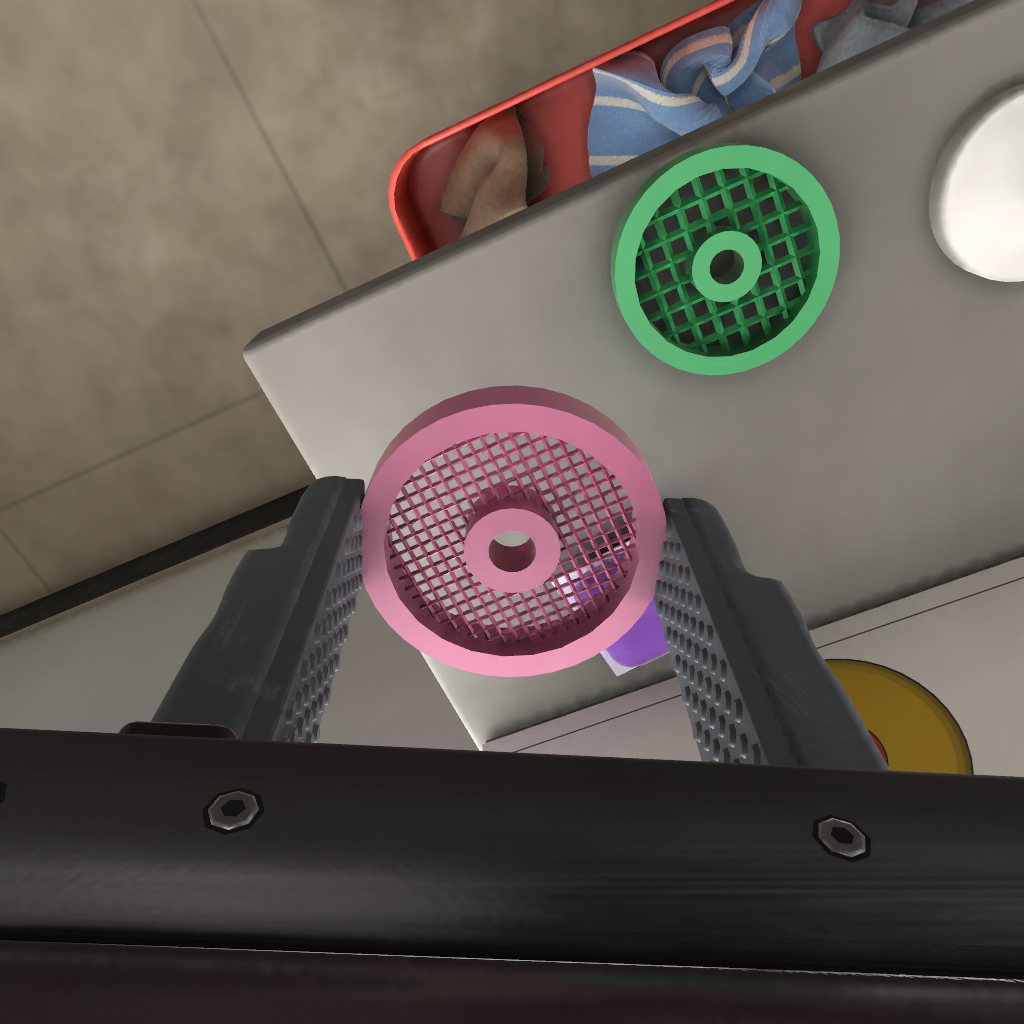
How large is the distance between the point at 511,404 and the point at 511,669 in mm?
56

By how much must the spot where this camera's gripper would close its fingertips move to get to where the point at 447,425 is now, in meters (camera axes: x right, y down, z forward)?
(-0.011, -0.019, -0.019)

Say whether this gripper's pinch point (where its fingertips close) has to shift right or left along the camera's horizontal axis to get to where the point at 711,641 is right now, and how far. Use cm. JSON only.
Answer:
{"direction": "right", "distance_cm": 2.9}

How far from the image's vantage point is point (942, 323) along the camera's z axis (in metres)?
0.234

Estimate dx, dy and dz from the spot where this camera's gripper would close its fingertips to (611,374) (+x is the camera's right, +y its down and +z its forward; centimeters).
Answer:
(2.9, -4.4, 7.6)

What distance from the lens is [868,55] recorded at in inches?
8.22

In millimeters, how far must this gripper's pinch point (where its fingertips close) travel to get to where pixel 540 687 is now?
139

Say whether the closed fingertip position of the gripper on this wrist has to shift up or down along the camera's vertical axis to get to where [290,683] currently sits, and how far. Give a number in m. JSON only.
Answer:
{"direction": "down", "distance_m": 0.017}

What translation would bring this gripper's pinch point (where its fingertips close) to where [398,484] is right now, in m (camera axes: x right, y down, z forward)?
(-0.020, -0.009, -0.014)

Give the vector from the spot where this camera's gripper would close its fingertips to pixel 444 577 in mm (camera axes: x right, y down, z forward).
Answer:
(-22, 17, 106)

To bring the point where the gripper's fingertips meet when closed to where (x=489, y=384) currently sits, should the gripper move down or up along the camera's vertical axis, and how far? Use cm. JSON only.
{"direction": "up", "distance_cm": 4.1}

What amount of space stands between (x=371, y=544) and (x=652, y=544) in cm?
5.2

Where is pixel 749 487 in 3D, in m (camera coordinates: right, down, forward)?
(0.073, -0.008, 0.256)

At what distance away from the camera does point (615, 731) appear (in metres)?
0.278

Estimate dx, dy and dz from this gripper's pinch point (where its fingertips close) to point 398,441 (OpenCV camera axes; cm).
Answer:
(-2.0, -1.7, -1.4)

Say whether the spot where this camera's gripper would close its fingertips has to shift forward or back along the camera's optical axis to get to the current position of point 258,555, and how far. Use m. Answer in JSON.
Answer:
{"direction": "back", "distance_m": 0.035}

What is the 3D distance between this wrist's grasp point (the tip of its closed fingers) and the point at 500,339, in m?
0.088

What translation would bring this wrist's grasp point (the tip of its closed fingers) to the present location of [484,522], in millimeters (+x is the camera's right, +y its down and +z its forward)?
(-5, -2, -11)

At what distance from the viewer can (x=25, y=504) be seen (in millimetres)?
1142

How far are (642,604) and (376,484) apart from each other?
0.056m
